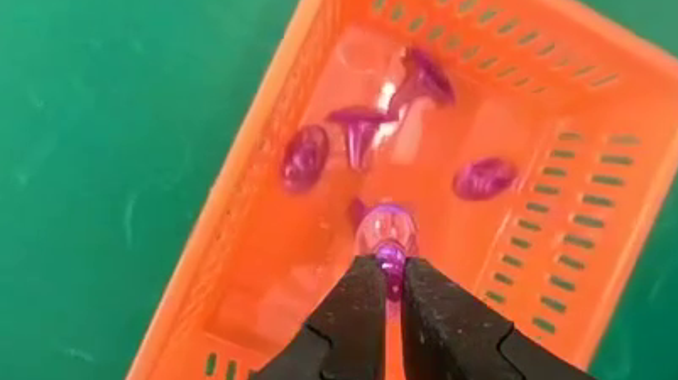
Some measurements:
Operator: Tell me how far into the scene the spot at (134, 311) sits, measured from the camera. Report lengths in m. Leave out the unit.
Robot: 0.188
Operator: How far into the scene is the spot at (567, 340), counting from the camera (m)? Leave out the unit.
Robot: 0.155
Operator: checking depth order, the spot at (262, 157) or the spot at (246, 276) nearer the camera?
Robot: spot at (262, 157)
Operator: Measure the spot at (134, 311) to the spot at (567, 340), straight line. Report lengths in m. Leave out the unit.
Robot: 0.139
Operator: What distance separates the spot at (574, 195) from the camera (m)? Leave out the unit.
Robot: 0.179
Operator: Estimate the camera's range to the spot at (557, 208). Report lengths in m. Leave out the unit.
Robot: 0.184
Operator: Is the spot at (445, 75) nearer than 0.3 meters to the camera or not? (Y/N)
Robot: Y
